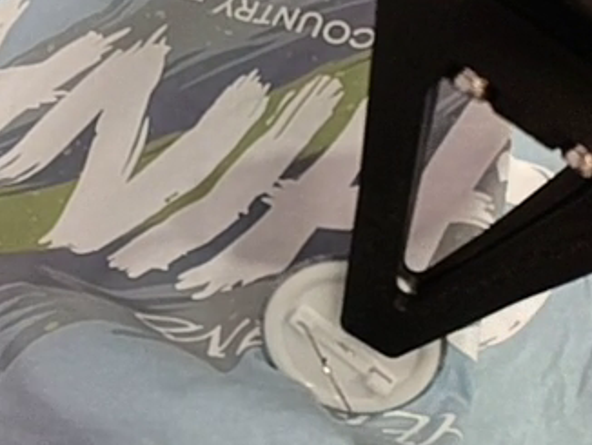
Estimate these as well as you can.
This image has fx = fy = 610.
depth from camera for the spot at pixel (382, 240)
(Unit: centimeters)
11.4 centimeters.
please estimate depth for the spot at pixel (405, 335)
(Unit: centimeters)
12.5 centimeters.
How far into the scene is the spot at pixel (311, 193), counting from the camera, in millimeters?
214 millimeters.
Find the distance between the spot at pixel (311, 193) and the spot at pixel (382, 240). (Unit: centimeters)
10.2 centimeters.
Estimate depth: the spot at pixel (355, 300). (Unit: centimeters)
12.5 centimeters.
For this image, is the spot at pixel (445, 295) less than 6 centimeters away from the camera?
No.
